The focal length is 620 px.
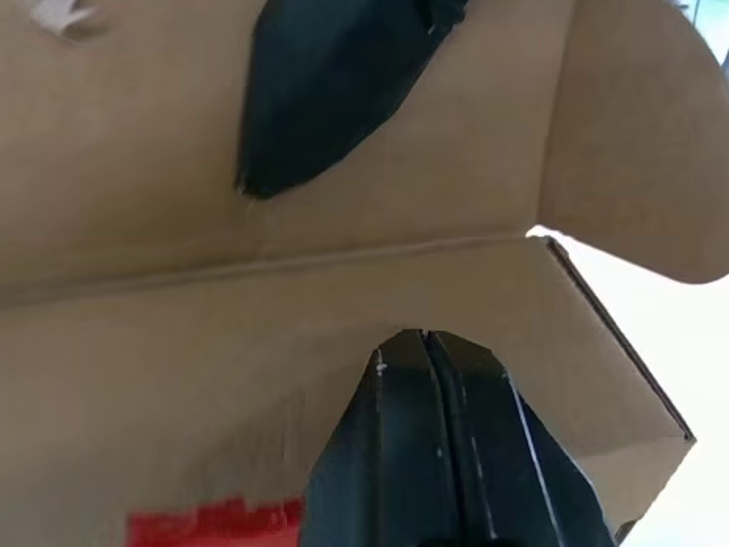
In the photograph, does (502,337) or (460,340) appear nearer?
(460,340)

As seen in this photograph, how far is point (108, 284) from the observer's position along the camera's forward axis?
0.130 m

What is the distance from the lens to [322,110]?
0.122 m

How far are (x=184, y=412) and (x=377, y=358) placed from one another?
39 millimetres

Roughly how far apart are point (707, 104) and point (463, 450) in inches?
3.98

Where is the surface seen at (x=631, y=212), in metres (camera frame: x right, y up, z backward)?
(0.060, 0.014, -0.138)

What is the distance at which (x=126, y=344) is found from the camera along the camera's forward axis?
0.384 feet

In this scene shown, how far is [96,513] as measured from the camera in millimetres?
88

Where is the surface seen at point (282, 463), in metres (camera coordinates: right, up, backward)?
(-0.012, -0.029, -0.093)

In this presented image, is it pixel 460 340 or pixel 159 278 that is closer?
pixel 460 340

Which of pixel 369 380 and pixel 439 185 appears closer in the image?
pixel 369 380

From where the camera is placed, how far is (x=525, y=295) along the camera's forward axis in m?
0.136

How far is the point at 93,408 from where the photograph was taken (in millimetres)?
104

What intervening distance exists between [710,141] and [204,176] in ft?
0.343

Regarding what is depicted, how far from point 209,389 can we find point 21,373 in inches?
1.40

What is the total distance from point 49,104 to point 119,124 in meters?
0.013

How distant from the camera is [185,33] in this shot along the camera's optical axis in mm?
119

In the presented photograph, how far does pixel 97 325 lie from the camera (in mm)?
121

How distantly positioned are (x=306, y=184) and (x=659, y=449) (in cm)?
8.7

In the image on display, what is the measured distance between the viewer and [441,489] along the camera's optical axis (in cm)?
6.0

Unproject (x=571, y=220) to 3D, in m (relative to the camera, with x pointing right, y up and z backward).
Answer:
(0.049, 0.013, -0.148)
